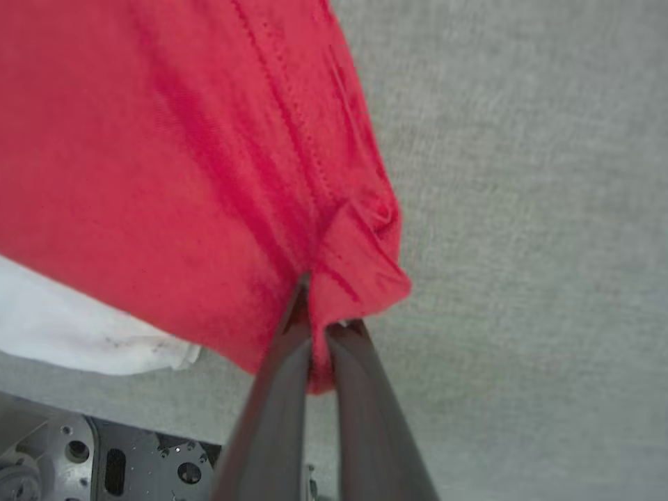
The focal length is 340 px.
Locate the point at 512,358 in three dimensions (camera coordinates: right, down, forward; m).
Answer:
(0.064, 0.039, 0.126)

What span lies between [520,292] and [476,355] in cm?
2.7

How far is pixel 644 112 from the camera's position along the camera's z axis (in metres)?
0.110

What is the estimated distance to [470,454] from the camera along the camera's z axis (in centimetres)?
12.9

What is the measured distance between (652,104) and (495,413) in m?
0.115

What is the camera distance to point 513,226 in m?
0.118

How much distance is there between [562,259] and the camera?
120 mm

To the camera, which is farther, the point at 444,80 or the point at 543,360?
the point at 543,360

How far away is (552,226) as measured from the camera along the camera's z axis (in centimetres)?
11.8

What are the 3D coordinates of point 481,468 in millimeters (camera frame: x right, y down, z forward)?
(55, 82, 131)

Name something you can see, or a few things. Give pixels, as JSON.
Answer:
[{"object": "garment", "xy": [141, 140]}, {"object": "white sleeve", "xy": [3, 312]}]

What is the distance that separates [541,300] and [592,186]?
0.133 ft

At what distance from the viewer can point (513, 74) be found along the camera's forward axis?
106mm

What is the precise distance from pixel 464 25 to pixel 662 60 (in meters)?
0.062

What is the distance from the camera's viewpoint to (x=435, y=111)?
107mm

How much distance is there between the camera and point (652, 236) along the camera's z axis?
0.119 metres
